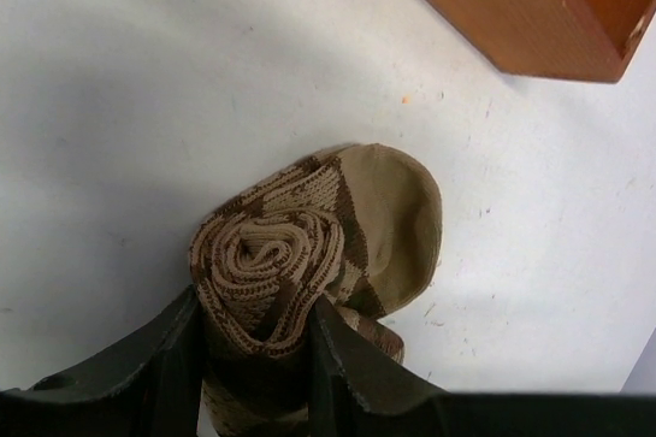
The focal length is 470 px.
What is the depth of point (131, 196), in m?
0.137
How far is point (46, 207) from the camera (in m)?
0.125
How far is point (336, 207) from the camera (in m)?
0.161
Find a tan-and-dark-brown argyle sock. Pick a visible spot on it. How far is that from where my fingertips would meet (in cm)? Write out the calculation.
Where the fingertips would meet: at (257, 297), depth ≈ 14.9 cm
Tan-and-dark-brown argyle sock: at (341, 226), depth ≈ 16.2 cm
Ahead = object depth - fingertip depth = 16.2 - 14.9 = 1.3 cm
Right of the fingertips ≈ 2.8 cm
Down from the fingertips ≈ -2.3 cm
Total distance = √(ahead² + right² + down²) = √(1.3² + 2.8² + (-2.3)²) = 3.8 cm
